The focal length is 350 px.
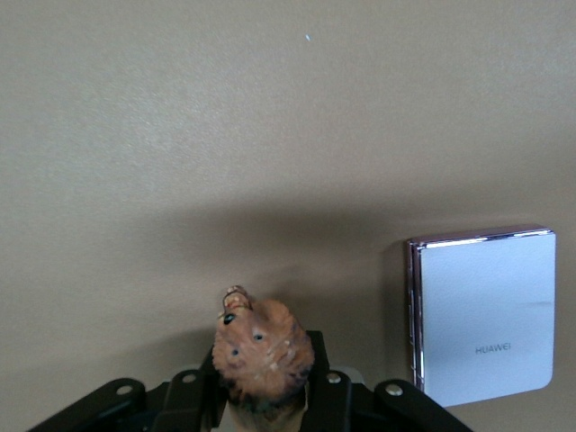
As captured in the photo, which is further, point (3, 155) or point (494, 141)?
point (494, 141)

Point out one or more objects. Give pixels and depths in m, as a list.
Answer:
- lion statue (262, 351): 0.112 m

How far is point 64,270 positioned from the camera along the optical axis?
16.4 cm

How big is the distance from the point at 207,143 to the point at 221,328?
0.288 feet

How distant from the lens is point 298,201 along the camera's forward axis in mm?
171

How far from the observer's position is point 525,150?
7.13 inches

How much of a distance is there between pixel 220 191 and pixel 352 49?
92 mm

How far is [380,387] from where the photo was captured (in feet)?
0.363

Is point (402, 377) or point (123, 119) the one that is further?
point (402, 377)

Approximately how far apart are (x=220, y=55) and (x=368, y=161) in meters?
0.086

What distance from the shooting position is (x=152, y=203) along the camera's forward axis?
0.164 m

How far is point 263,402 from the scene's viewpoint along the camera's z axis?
0.359 feet

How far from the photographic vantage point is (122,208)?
0.535ft

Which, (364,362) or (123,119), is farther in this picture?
(364,362)

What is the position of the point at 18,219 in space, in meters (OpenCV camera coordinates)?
(-0.125, 0.000, 0.159)

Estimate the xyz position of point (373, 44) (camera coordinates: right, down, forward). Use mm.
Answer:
(39, -84, 166)

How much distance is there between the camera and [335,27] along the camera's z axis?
163 mm

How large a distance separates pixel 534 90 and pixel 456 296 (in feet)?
0.370
